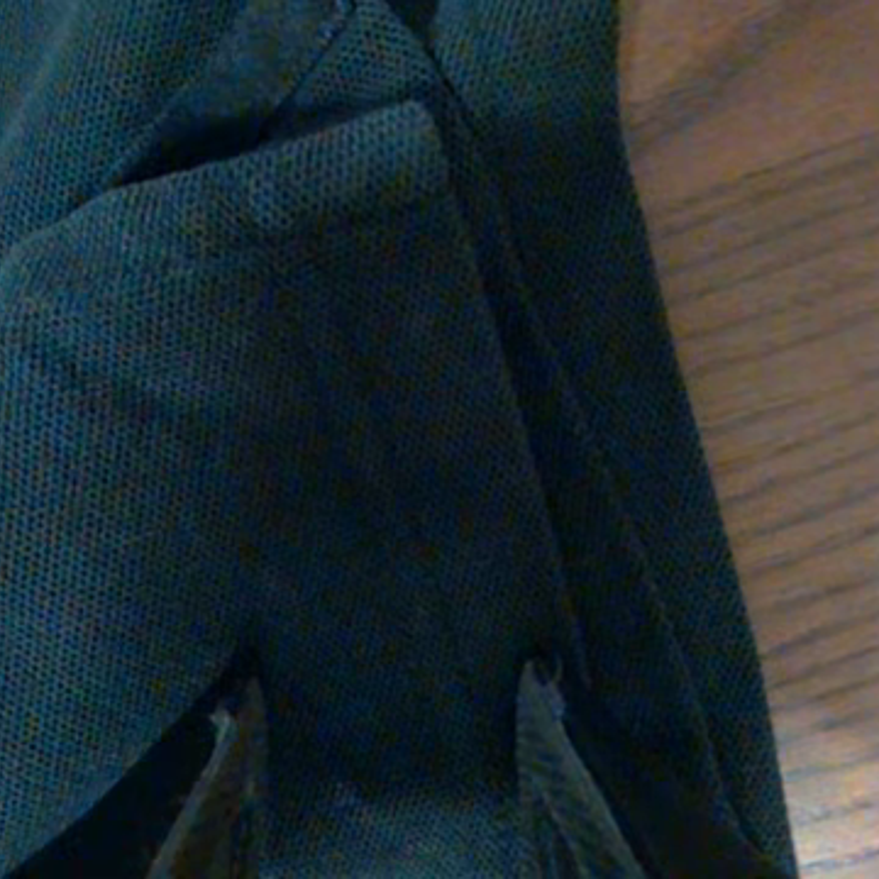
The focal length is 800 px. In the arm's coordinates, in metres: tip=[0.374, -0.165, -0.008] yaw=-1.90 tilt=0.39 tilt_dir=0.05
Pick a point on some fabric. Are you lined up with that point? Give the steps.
Fabric: at (147, 367)
Where the gripper would land: (388, 722)
Gap right in the picture: about -0.028 m
Gap up in the picture: about 0.043 m
Picture right, in the arm's axes = (cos(yaw), sin(yaw)) = (cos(-1.90), sin(-1.90)) = (-0.323, -0.946)
Picture up, in the arm's axes = (-sin(yaw), cos(yaw)) = (0.946, -0.323)
Move = gap right * picture right + gap up * picture up = -0.028 * (-0.323, -0.946) + 0.043 * (0.946, -0.323) = (0.050, 0.013) m
Target = tip + move = (0.374, -0.165) + (0.050, 0.013) = (0.424, -0.152) m
Distance to move = sqrt(0.050^2 + 0.013^2) = 0.052 m
Lined up (within 0.02 m)? 0.052 >= 0.02, so no
